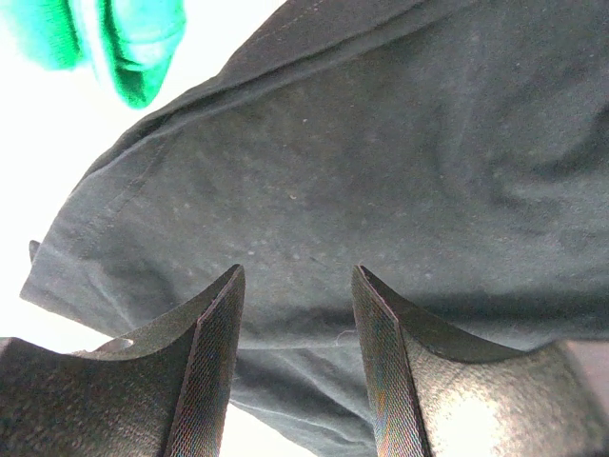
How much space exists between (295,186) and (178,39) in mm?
69

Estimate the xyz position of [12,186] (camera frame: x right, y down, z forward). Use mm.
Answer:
(-146, -22, 185)

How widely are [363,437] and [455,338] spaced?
18.9 cm

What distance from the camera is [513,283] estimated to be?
16.9 centimetres

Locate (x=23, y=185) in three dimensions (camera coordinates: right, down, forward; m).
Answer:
(-0.140, -0.023, 0.183)

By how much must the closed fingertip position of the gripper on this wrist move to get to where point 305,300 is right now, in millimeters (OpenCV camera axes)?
(4, 18, 47)

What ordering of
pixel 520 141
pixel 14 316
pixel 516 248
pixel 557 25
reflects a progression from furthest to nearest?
pixel 14 316 → pixel 516 248 → pixel 520 141 → pixel 557 25

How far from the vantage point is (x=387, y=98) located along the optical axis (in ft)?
0.441

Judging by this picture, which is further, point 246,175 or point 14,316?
point 14,316

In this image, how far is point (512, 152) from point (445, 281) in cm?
6.5

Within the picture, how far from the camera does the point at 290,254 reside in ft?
0.596

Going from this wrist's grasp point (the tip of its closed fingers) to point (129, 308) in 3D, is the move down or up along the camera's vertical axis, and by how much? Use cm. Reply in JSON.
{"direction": "down", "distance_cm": 2.7}

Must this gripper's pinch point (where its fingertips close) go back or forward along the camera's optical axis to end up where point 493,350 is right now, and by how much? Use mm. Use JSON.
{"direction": "back", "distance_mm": 78}

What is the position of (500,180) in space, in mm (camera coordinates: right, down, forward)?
(77, -20, 145)

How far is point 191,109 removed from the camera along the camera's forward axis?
14.9 centimetres

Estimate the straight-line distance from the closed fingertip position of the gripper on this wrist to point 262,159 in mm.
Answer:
50

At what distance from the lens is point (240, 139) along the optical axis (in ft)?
0.501

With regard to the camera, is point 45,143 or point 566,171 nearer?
point 566,171

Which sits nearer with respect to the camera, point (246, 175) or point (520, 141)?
point (520, 141)

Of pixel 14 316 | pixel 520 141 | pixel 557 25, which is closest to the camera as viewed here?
pixel 557 25

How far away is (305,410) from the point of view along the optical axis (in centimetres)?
24.3

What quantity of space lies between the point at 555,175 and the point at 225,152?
0.426ft

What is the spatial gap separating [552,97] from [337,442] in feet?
0.742

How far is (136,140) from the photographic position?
0.158 m

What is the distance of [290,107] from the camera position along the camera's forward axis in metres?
0.142

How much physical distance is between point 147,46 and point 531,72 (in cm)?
12.4

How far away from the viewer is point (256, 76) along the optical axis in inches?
5.45
